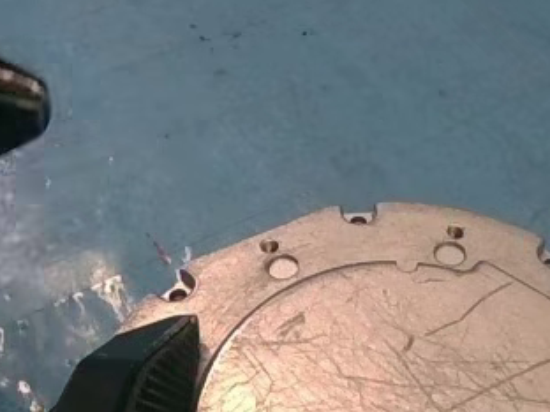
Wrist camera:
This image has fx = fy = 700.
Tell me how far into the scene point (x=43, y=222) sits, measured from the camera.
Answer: Depth: 176mm.
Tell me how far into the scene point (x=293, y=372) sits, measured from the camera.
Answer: Depth: 96mm.
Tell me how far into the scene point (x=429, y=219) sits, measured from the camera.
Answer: Depth: 119mm.
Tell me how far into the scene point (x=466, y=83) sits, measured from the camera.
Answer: Depth: 215mm.
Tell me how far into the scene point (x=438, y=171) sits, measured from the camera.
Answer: Depth: 188mm.
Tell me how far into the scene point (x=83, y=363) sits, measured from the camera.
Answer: Depth: 85mm.
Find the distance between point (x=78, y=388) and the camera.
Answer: Looks like 79mm.
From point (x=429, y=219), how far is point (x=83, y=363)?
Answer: My estimate is 63mm.
